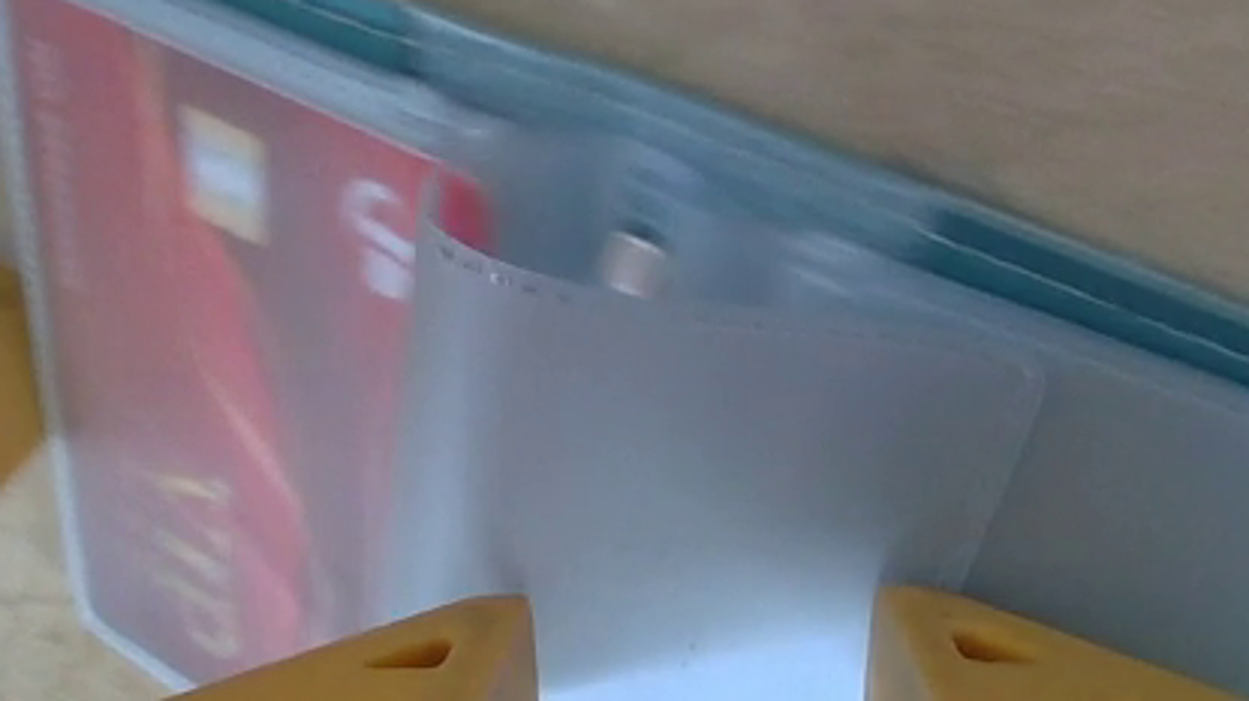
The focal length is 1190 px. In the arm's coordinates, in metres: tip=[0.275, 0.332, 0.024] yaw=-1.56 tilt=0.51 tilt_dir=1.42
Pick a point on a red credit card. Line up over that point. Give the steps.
Red credit card: at (227, 227)
Going straight down, the gripper lands at: (719, 628)
Offset right in the image ≈ -0.047 m
Offset up in the image ≈ 0.028 m
Image right, in the arm's axes = (cos(yaw), sin(yaw)) = (cos(-1.56), sin(-1.56)) = (0.011, -1.000)
Image up, in the arm's axes = (-sin(yaw), cos(yaw)) = (1.000, 0.011)
Move = offset right · image right + offset up · image up = -0.047 · (0.011, -1.000) + 0.028 · (1.000, 0.011) = (0.027, 0.047) m
Target = tip + move = (0.275, 0.332) + (0.027, 0.047) = (0.302, 0.379) m
Length of the move = √(0.027² + 0.047²) = 0.054 m
Lined up already (within 0.02 m)? 0.054 ≥ 0.02, so no
